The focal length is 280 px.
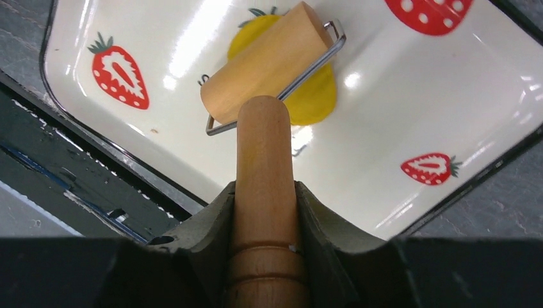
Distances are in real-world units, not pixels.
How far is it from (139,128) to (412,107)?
24.0 cm

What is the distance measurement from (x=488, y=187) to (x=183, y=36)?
285 millimetres

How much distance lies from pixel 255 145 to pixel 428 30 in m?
0.156

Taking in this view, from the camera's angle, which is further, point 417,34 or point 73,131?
point 73,131

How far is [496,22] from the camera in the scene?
17.9 cm

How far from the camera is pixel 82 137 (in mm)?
285

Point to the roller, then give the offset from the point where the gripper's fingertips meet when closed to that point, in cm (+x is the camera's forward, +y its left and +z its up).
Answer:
(272, 64), offset (2.7, -0.3, 7.5)

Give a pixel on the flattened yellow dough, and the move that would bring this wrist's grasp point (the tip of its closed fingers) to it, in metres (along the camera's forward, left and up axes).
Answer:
[317,96], offset (0.066, -0.038, 0.063)

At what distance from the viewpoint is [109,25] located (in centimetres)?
22.5

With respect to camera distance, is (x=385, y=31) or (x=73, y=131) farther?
(x=73, y=131)

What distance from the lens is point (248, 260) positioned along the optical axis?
0.099 metres

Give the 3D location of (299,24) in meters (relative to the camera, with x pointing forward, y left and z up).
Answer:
(0.167, -0.018, 0.079)

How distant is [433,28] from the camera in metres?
0.189

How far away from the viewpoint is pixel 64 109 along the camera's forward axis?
250 mm

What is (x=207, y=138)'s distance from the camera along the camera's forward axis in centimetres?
25.6

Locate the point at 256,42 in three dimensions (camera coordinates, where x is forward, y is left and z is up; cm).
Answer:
(18.1, 0.9, 7.4)

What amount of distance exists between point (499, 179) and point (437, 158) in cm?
5.8

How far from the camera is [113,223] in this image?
323 millimetres

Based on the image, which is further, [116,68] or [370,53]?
[116,68]
